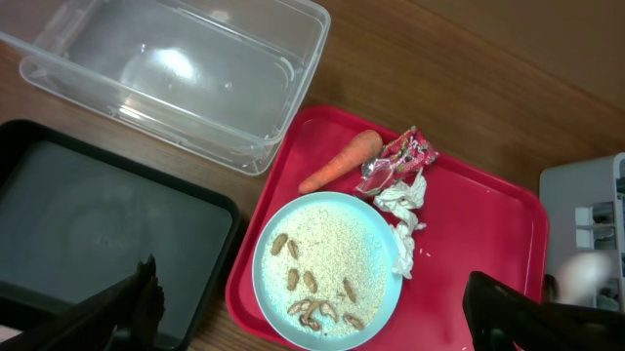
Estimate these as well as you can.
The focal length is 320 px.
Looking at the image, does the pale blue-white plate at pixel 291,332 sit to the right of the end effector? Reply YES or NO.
NO.
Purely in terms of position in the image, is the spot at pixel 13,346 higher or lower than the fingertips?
Lower.
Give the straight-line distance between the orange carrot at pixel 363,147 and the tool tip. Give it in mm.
331 mm.
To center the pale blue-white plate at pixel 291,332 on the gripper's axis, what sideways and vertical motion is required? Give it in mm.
Left: 24 mm, down: 245 mm.
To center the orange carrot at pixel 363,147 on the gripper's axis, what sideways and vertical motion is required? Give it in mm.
Right: 65 mm, down: 76 mm.
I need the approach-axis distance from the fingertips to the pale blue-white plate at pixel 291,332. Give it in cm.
17.2 cm.
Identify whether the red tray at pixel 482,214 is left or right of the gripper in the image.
Right.
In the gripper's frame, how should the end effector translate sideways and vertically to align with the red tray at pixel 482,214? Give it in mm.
Right: 248 mm, down: 181 mm.
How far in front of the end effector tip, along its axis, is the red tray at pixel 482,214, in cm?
31.9 cm.
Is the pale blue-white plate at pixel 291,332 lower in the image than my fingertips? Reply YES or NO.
YES.
